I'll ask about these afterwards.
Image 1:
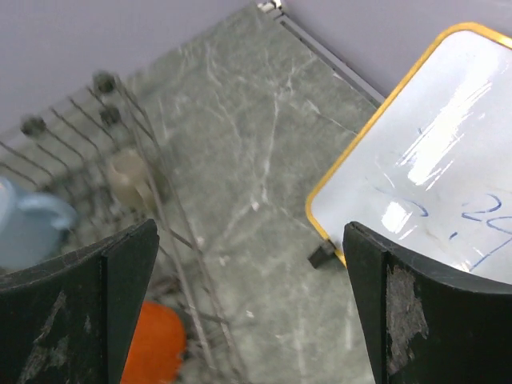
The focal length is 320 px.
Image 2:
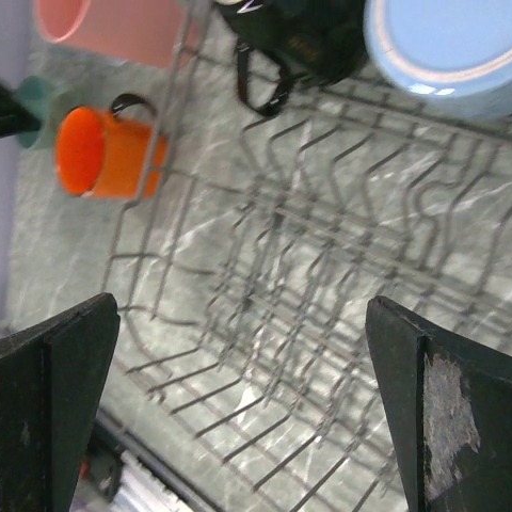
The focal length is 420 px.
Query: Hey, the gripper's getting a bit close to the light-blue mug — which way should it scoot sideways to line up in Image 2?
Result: right
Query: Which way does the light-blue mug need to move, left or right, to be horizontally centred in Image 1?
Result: right
